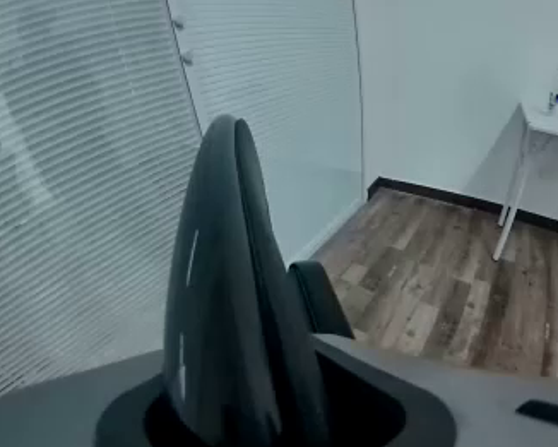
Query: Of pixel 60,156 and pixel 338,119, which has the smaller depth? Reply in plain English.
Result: Pixel 60,156 is the nearer one.
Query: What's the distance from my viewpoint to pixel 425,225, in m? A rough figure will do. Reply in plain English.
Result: It's 1.6 metres away.
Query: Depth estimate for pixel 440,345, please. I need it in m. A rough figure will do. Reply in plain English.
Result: Estimated at 0.9 metres.
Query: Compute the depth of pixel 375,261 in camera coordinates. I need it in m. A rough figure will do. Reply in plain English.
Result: It's roughly 1.4 metres from the lens.
